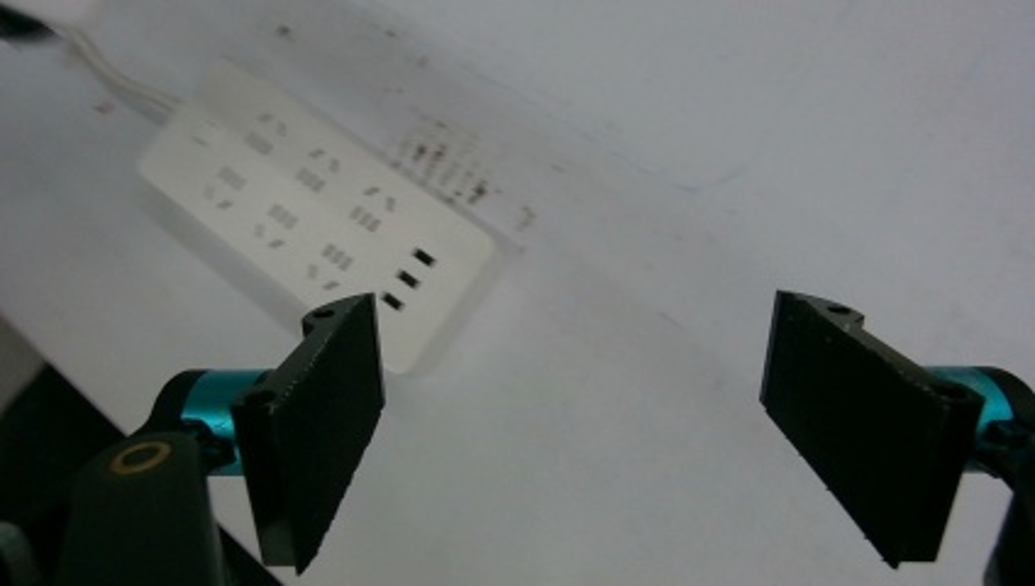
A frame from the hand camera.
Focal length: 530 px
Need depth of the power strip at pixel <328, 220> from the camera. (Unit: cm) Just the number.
28.9
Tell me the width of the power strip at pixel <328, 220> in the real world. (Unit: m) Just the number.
0.086
